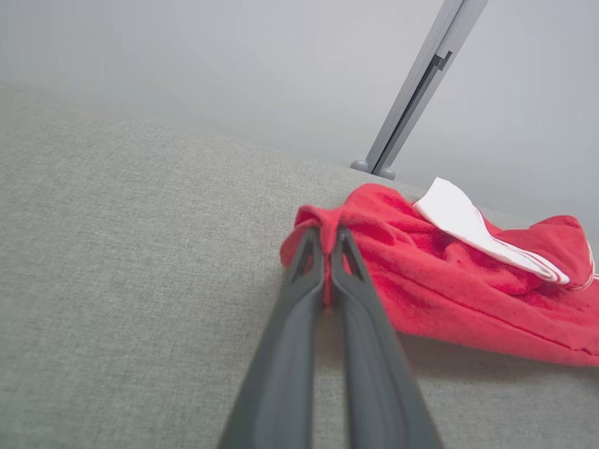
what is the distance from camera to pixel (x=382, y=195) minus the distance to the red cloth at (x=435, y=275)
In millimetres, please. Leave out the unit.
109
Pixel (x=357, y=78) is further than pixel (x=143, y=153) by how much? In millimetres, please. Leave out the unit.
281
Roughly how far is pixel (x=143, y=153) from pixel (x=357, y=78) in the actual scene? In millimetres, please. Leave out the unit.
429
As seen in the photo, which lies farther from the camera: pixel (x=561, y=156) or pixel (x=173, y=362)?
pixel (x=561, y=156)
I'd like to know the distance between pixel (x=413, y=307) and the red cloth at (x=435, y=275). In millimetres, please. Leave out the unit.
22
